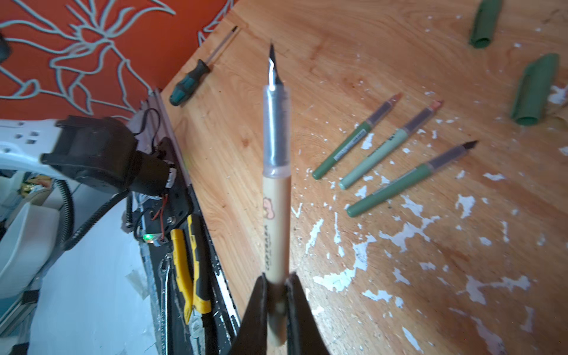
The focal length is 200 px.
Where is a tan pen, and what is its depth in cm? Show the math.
Location: (277, 173)
Edges: (263, 194), (290, 195)
Apparent size = √((290 - 263)² + (195 - 194)²) = 27 px
True size ≈ 1.1 cm
Distance = focal length × true size / apparent size = 200 × 1.1 / 27 = 8.1 cm
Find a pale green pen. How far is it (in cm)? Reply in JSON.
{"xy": [421, 119], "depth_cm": 19.7}
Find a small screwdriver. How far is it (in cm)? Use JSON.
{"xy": [184, 89], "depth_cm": 42.5}
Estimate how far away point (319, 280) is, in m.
0.199
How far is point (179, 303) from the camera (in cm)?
26.5
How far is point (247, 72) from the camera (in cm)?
37.3
